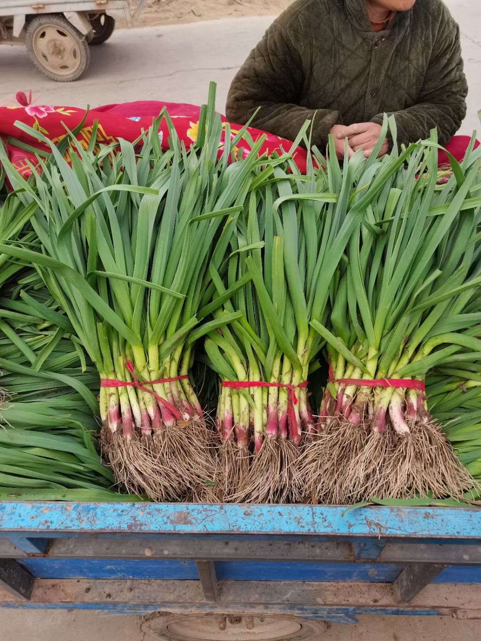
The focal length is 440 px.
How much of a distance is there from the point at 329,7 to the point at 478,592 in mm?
1682

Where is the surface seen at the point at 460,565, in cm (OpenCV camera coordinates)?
(35, 39, 71)

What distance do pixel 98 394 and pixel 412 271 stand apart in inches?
27.1

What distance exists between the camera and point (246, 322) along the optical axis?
84 centimetres

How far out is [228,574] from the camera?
0.87m

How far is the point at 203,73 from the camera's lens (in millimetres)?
4414

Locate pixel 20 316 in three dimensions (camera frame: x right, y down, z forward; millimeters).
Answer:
(-443, -8, 892)

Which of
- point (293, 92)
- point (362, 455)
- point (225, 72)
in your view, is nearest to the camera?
point (362, 455)

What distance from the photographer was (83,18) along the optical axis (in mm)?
3994

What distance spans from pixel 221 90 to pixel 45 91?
1655 millimetres

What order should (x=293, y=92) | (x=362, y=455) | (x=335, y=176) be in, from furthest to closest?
(x=293, y=92)
(x=335, y=176)
(x=362, y=455)

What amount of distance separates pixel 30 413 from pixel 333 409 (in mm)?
566

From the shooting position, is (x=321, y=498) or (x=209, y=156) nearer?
(x=321, y=498)

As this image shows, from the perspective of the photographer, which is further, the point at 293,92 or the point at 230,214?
the point at 293,92

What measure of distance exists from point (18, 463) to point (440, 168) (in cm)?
145

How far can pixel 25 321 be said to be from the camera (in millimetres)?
917

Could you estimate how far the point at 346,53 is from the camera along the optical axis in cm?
150

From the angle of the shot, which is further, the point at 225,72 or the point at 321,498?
the point at 225,72

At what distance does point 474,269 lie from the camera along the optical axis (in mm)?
921

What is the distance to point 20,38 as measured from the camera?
13.9 feet

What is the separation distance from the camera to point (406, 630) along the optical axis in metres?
1.31

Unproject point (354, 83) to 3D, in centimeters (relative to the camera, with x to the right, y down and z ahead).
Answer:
(40, -84, 157)

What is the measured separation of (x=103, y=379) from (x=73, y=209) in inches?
13.9
